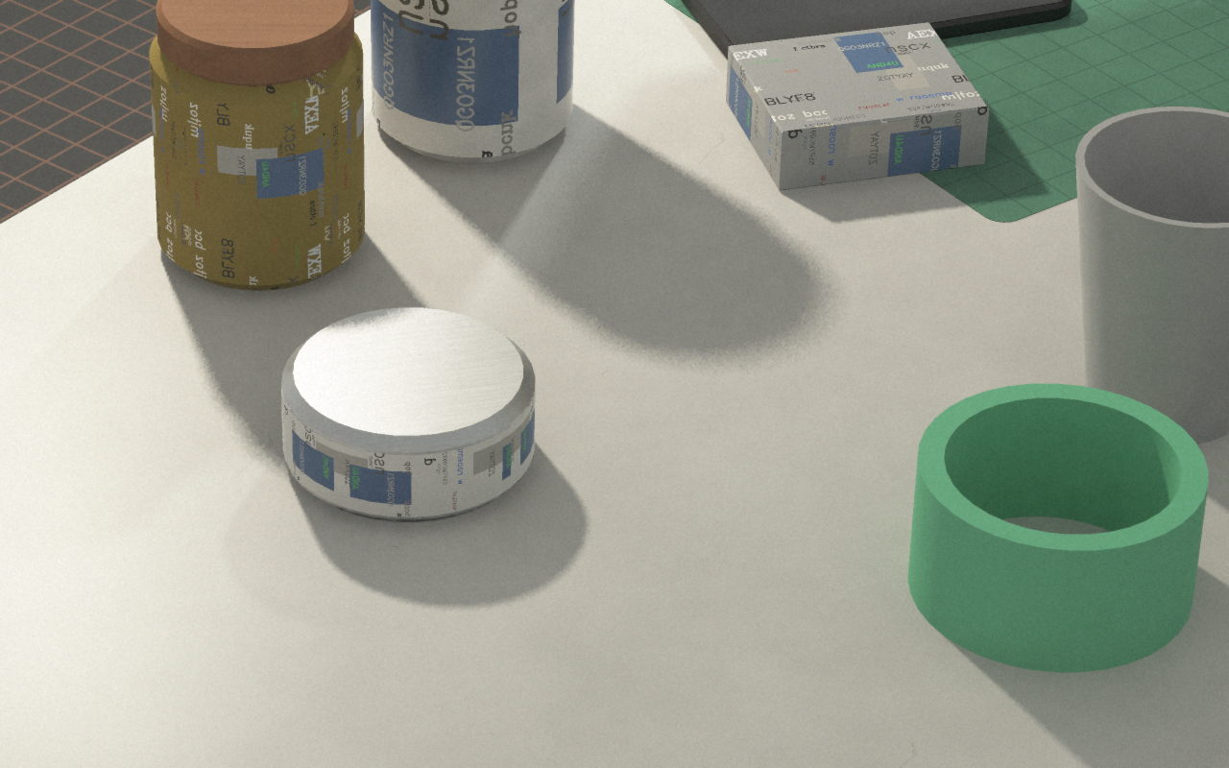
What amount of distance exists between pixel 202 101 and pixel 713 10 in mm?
283

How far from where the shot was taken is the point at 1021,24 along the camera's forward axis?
5.423ft

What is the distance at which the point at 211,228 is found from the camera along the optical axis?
4.795 ft

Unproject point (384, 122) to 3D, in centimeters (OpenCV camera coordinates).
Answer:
(-8.7, -9.9, 156.1)

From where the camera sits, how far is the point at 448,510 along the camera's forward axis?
136.0 cm

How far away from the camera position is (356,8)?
10.986ft

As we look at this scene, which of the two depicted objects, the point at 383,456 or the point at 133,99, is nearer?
the point at 383,456

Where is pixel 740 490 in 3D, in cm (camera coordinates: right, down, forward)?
(4.2, 3.6, 138.5)

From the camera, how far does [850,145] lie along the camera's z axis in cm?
154.2

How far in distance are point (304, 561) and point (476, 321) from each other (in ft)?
0.367

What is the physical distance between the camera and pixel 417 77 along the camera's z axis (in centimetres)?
153.5

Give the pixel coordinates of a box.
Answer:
(855,106)

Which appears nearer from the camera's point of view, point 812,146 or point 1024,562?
point 1024,562

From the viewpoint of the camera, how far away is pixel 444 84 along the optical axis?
1532 millimetres

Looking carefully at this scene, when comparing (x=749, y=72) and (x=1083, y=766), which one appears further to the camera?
(x=749, y=72)

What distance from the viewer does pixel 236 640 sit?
1.309 metres

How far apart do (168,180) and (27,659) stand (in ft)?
0.760

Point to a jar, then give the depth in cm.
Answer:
[258, 138], 143.8 cm
